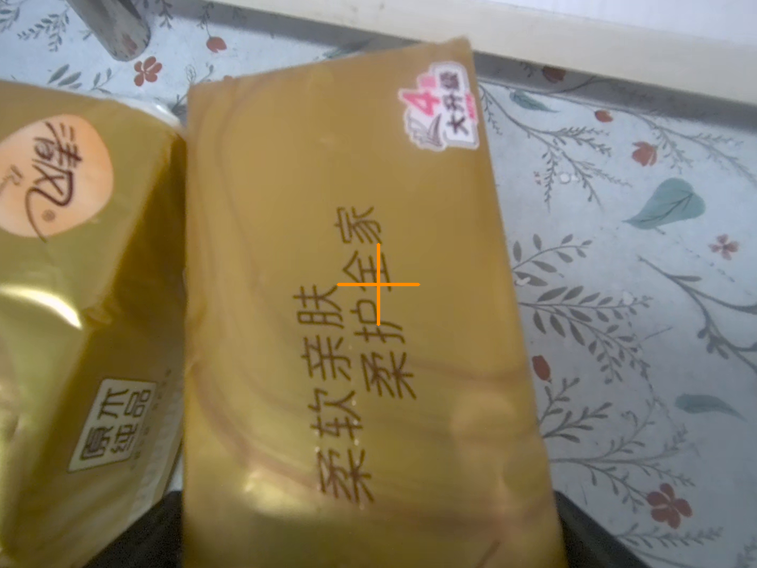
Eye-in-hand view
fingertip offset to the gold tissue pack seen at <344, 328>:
left: 0.5 centimeters, up: 4.9 centimeters and forward: 0.6 centimeters
